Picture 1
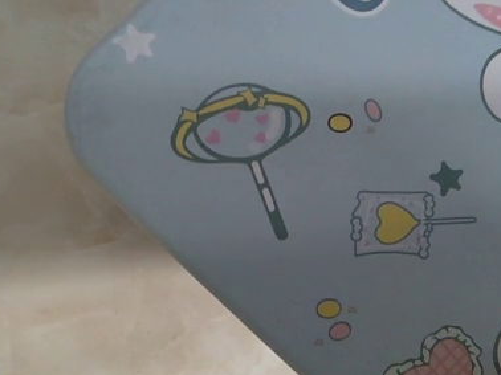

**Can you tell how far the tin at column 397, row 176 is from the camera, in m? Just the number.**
0.090

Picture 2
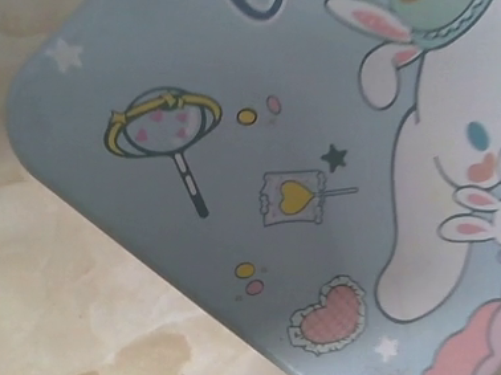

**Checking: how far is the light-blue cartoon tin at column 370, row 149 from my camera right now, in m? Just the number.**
0.114

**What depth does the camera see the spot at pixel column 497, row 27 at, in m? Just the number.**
0.126

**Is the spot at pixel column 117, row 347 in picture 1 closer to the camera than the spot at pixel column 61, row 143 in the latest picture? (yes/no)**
no

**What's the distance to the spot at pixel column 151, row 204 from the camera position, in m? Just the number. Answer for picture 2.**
0.098

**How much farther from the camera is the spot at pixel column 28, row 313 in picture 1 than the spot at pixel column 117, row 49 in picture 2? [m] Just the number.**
0.052

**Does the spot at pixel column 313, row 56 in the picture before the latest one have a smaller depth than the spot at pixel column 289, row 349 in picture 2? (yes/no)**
yes

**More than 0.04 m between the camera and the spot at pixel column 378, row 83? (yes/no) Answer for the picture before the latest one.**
yes

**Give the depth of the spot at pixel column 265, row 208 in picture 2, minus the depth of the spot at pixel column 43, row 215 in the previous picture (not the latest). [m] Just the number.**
-0.042

